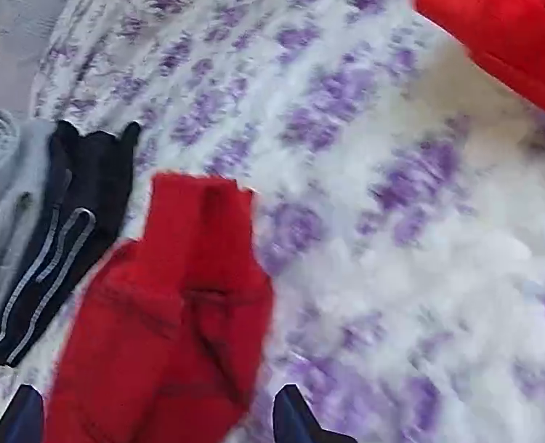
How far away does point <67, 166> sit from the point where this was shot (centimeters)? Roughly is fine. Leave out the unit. 42
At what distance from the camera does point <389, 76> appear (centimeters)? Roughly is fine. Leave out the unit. 22
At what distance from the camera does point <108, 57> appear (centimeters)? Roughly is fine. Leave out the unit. 60
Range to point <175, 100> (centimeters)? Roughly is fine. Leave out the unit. 46
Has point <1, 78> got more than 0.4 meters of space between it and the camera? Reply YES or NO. YES
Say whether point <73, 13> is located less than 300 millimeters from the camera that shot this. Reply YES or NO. NO
